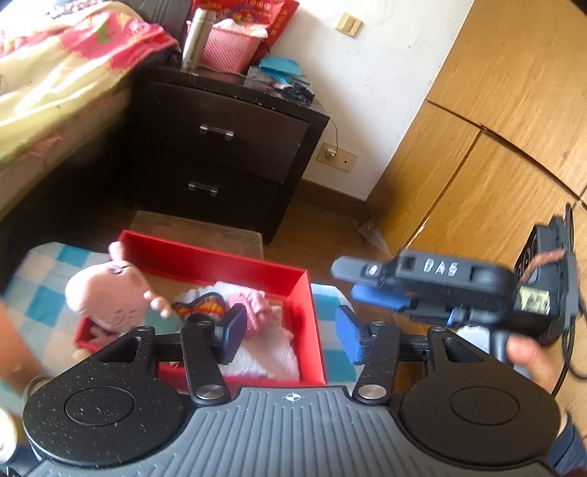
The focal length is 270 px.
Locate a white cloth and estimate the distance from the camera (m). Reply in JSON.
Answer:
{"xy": [271, 356], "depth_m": 0.334}

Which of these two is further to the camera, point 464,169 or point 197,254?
point 464,169

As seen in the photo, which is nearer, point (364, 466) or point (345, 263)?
point (364, 466)

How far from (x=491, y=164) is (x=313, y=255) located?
69.7 cm

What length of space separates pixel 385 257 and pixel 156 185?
876 millimetres

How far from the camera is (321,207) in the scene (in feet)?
4.311

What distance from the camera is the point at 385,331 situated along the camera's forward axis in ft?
0.305

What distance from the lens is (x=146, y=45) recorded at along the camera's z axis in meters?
0.495

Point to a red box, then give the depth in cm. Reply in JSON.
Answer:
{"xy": [306, 290], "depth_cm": 39.6}

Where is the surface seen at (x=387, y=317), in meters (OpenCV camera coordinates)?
(0.339, 0.250, 0.925)

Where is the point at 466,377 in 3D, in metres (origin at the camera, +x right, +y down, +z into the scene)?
(0.048, 0.036, 0.059)

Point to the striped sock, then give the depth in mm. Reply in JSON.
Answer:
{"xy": [200, 305], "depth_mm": 316}

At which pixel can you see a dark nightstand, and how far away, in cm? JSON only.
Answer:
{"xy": [228, 146], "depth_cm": 70.1}

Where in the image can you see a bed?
(48, 88)

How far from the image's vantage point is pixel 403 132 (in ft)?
3.557

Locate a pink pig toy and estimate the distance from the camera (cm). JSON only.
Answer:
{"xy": [106, 290], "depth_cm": 21.0}

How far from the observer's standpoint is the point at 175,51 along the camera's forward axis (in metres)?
0.603

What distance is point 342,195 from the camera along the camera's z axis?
1.290 metres

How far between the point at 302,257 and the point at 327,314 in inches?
21.04

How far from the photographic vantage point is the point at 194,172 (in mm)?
750

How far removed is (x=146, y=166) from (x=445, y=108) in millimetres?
1068

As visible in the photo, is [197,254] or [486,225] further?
[486,225]

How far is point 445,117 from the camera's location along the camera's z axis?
2.710ft
